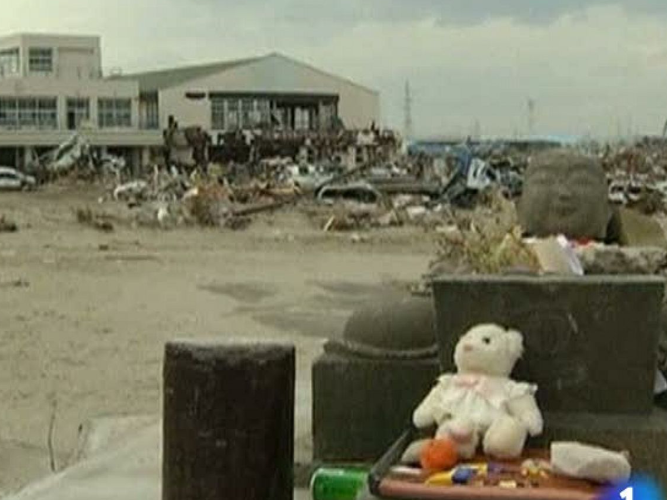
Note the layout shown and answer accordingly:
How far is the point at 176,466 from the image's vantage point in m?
5.63

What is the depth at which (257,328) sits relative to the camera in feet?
53.8

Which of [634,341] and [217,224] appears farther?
[217,224]

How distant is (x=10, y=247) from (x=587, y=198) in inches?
882

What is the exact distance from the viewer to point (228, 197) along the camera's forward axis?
1612 inches

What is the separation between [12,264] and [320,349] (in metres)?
12.2

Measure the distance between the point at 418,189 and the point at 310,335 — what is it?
35.0m

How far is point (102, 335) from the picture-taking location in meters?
15.6

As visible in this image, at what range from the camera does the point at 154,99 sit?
79.1m

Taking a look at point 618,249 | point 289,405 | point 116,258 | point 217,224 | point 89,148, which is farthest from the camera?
point 89,148

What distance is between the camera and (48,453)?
7964 millimetres

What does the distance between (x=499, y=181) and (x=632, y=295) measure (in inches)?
1290

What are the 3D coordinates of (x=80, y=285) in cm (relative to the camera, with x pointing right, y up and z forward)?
(-381, -53, 2115)

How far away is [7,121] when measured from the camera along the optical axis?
72819 millimetres

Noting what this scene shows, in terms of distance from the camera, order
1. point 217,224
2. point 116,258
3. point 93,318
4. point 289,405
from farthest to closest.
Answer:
point 217,224
point 116,258
point 93,318
point 289,405

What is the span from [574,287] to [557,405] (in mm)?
514

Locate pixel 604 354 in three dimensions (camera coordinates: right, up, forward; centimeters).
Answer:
(113, -44, 593)

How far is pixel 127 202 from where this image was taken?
46.8 metres

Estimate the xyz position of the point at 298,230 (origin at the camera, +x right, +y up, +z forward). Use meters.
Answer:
(-0.88, 0.50, 35.33)

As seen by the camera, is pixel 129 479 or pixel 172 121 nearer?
pixel 129 479

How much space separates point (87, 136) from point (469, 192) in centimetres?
3349

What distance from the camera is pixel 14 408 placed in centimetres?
1111
